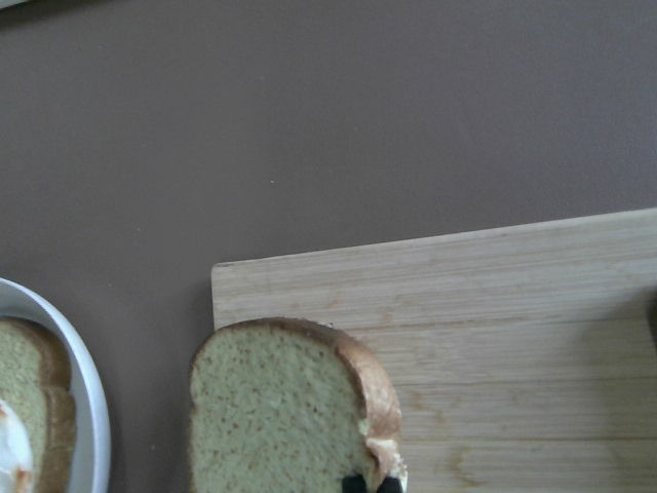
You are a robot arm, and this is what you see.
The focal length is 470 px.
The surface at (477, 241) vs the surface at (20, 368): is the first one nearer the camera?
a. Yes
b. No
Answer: a.
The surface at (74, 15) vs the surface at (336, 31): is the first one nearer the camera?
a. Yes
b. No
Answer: b.
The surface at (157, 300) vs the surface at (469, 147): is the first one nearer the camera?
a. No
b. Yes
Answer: a.
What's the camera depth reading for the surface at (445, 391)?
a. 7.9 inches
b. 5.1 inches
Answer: a.
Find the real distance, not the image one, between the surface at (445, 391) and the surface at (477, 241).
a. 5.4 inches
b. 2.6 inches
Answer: b.
